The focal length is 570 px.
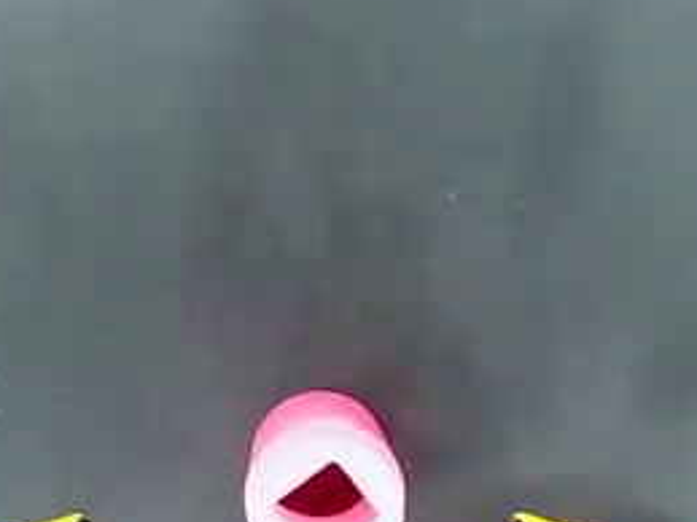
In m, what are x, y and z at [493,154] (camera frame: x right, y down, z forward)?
(0.046, -0.035, 0.177)

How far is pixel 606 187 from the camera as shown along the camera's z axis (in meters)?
0.180

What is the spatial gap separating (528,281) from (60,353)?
14.8cm

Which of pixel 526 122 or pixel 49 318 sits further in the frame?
pixel 526 122

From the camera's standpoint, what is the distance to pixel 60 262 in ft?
0.531

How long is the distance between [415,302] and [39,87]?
0.145 meters

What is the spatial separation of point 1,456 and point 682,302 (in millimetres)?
238

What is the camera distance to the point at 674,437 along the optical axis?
17.2cm

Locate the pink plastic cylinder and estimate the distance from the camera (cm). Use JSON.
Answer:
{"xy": [321, 485], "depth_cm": 11.4}

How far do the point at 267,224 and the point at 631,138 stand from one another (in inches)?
5.12

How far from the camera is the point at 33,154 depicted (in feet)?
0.543

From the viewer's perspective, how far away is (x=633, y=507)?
167 mm

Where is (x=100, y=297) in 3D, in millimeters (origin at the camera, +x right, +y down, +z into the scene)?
(-75, 10, 162)

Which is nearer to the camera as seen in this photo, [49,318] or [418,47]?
[49,318]

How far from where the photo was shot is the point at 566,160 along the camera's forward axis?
0.179 m

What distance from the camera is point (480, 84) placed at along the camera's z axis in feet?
0.590

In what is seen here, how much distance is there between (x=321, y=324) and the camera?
16.6 cm
